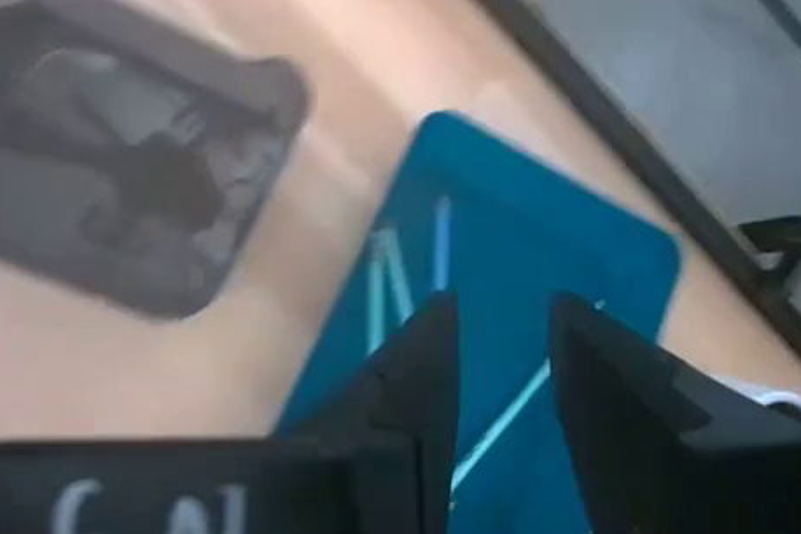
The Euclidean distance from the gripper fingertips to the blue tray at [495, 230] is 284 mm.
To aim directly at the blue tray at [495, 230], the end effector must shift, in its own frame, down.
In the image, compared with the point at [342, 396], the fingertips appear higher.
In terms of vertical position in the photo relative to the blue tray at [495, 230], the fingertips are further down.
